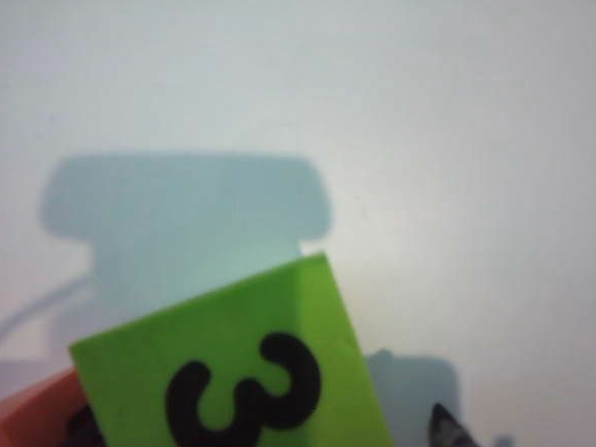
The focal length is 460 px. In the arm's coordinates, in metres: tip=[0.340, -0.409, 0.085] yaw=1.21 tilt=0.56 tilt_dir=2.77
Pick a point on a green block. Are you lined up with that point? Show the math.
Green block: pixel (181, 407)
Going straight down, the gripper lands at: (276, 420)
Error right in the picture ≈ -0.016 m
Error up in the picture ≈ 0.007 m
Picture right, in the arm's axes = (cos(yaw), sin(yaw)) = (cos(1.21), sin(1.21)) = (0.353, 0.936)
Picture up, in the arm's axes = (-sin(yaw), cos(yaw)) = (-0.936, 0.353)
Move = error right × picture right + error up × picture up = -0.016 × (0.353, 0.936) + 0.007 × (-0.936, 0.353) = (-0.012, -0.013) m
Goal = tip + move = (0.340, -0.409) + (-0.012, -0.013) = (0.328, -0.422) m
Length of the move = √((-0.012)² + (-0.013)²) = 0.018 m
Lined up (within 0.02 m)? 0.018 < 0.02, so yes
